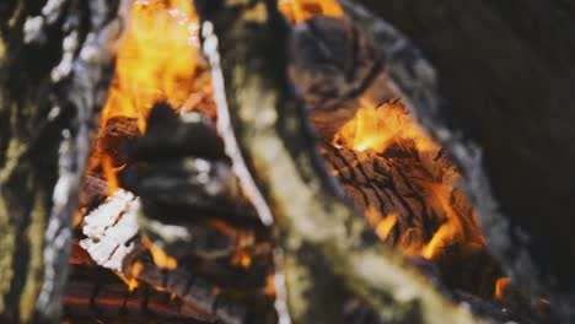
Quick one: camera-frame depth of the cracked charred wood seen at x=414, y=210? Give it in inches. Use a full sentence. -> The camera is separated from the cracked charred wood seen at x=414, y=210 by 31.7 inches.
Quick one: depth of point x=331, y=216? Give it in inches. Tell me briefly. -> The camera is separated from point x=331, y=216 by 21.0 inches.
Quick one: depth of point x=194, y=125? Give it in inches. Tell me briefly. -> The camera is separated from point x=194, y=125 by 23.6 inches.
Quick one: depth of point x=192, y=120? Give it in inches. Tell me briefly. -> The camera is separated from point x=192, y=120 by 23.7 inches.
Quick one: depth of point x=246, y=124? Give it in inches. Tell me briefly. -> The camera is separated from point x=246, y=124 by 21.7 inches.
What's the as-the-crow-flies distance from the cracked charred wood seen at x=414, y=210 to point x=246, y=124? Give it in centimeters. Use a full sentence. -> In the real scene, the cracked charred wood seen at x=414, y=210 and point x=246, y=124 are separated by 29.9 centimeters, point to point.
